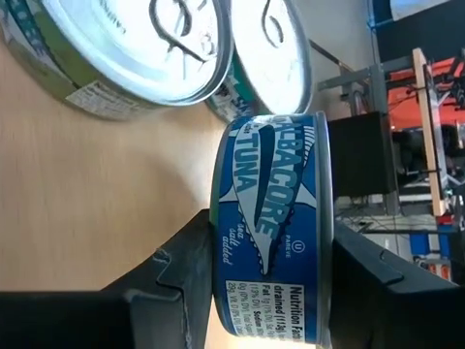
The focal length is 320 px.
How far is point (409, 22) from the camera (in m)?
4.006
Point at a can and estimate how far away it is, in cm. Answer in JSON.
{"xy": [129, 58], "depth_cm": 9.9}
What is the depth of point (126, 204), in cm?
12.8
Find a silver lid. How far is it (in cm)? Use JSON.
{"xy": [155, 43], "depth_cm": 11.0}
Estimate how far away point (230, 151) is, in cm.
9.4
